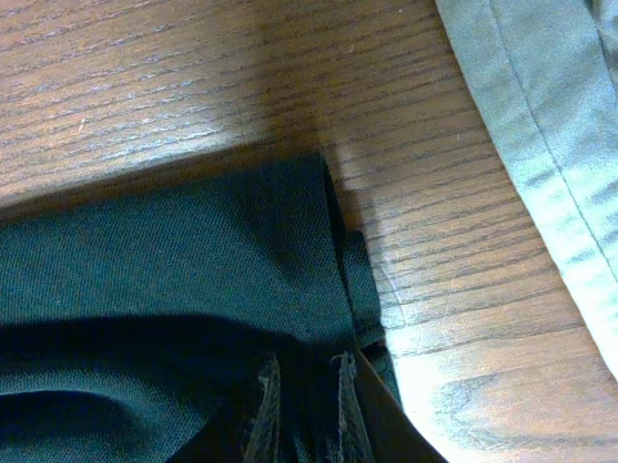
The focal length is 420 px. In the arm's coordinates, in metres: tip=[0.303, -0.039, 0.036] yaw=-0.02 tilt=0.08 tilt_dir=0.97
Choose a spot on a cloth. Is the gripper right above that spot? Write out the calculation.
Cloth: pixel (576, 63)
Where the gripper would land: (305, 298)
Gap right in the picture ≈ 0.072 m
Gap up in the picture ≈ 0.069 m
Picture right, in the arm's axes = (cos(yaw), sin(yaw)) = (cos(-0.02), sin(-0.02)) = (1.000, -0.020)
Picture up, in the arm's axes = (-sin(yaw), cos(yaw)) = (0.020, 1.000)
Move = gap right × picture right + gap up × picture up = 0.072 × (1.000, -0.020) + 0.069 × (0.020, 1.000) = (0.073, 0.068) m
Goal = tip + move = (0.303, -0.039) + (0.073, 0.068) = (0.376, 0.029) m
Length of the move = √(0.073² + 0.068²) = 0.100 m
Lined up (within 0.02 m)? 0.100 ≥ 0.02, so no
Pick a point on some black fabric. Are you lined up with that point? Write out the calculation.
Black fabric: pixel (98, 315)
Where the gripper would land: (305, 298)
Gap right in the picture ≈ -0.069 m
Gap up in the picture ≈ -0.010 m
Picture right, in the arm's axes = (cos(yaw), sin(yaw)) = (cos(-0.02), sin(-0.02)) = (1.000, -0.020)
Picture up, in the arm's axes = (-sin(yaw), cos(yaw)) = (0.020, 1.000)
Move = gap right × picture right + gap up × picture up = -0.069 × (1.000, -0.020) + (-0.010) × (0.020, 1.000) = (-0.069, -0.009) m
Goal = tip + move = (0.303, -0.039) + (-0.069, -0.009) = (0.234, -0.048) m
Length of the move = √((-0.069)² + (-0.009)²) = 0.070 m
Lined up (within 0.02 m)? 0.070 ≥ 0.02, so no
